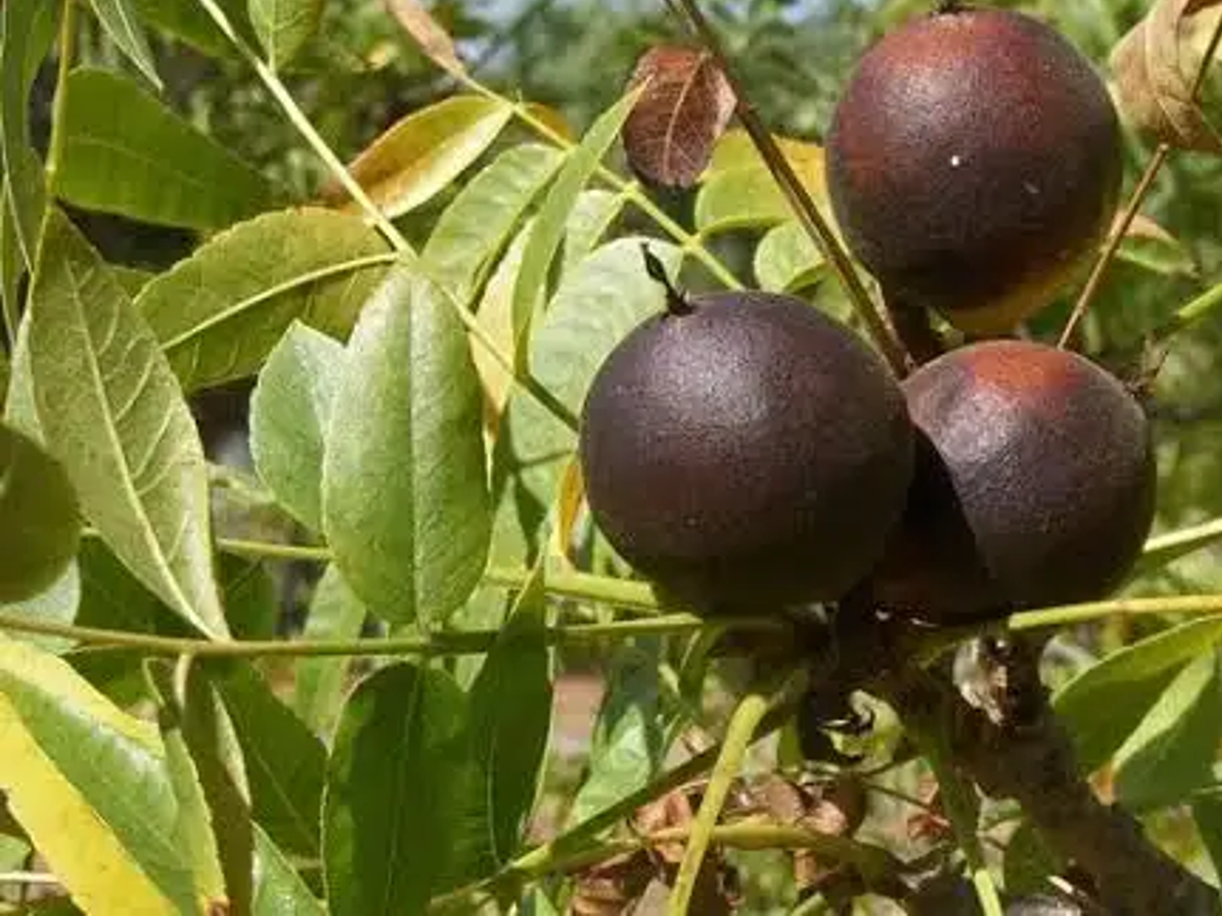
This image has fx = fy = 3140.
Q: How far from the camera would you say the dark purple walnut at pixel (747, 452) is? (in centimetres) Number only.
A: 29.1
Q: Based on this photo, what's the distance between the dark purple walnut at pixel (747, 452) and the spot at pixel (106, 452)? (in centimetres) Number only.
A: 5.8
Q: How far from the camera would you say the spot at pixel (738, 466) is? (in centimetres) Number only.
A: 29.0
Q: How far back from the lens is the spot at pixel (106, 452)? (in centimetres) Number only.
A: 28.3
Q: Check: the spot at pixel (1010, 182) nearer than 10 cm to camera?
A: no
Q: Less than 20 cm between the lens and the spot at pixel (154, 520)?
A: no
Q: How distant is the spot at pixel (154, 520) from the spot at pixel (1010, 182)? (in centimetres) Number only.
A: 9.0
